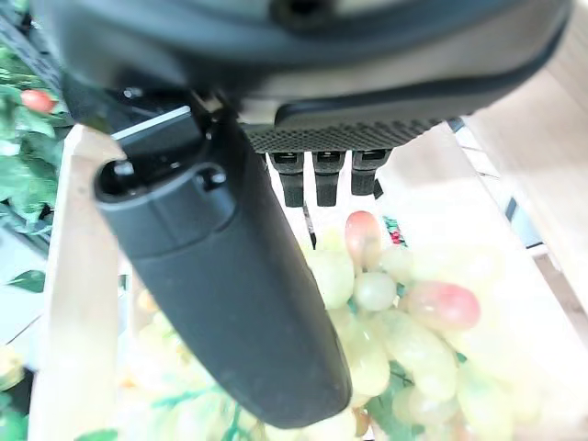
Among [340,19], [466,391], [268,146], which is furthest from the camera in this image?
[466,391]

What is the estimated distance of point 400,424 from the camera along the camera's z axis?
13.0 centimetres

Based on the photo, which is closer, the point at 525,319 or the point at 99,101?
the point at 99,101

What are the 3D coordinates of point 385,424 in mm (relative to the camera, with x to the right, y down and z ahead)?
(44, 94, 133)

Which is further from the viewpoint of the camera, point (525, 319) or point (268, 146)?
point (525, 319)

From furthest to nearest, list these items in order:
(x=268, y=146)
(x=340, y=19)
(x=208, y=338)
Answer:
(x=268, y=146)
(x=208, y=338)
(x=340, y=19)

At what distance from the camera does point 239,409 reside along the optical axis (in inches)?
4.94

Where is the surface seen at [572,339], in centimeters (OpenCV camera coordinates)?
(15.4, 6.0, 14.9)

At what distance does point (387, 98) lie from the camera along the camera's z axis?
51mm

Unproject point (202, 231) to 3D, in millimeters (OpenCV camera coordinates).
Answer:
(-17, 0, 51)

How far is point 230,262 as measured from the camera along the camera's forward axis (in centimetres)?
5.4

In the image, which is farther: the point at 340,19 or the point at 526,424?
the point at 526,424

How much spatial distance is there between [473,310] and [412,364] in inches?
1.72

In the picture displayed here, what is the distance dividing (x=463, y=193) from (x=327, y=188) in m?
0.122

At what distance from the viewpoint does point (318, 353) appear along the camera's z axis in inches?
2.87

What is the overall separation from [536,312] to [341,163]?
147 mm

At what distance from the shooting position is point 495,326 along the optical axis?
0.482 ft

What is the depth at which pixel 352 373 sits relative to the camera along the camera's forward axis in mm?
130

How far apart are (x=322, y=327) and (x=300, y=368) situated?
1.2 cm

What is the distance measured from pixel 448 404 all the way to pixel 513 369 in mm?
46

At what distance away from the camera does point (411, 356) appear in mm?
128

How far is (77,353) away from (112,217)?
14.4 centimetres

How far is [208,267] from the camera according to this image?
0.054 meters
